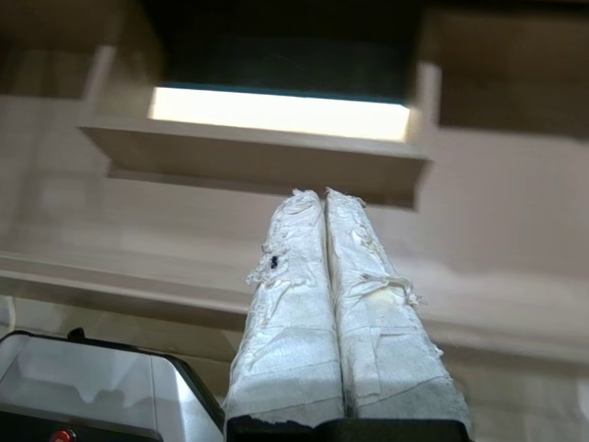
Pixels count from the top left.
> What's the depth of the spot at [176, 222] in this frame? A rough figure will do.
596 mm
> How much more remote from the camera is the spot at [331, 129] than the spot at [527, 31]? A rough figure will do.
136 mm
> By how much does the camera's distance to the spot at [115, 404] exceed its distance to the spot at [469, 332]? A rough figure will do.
132 mm
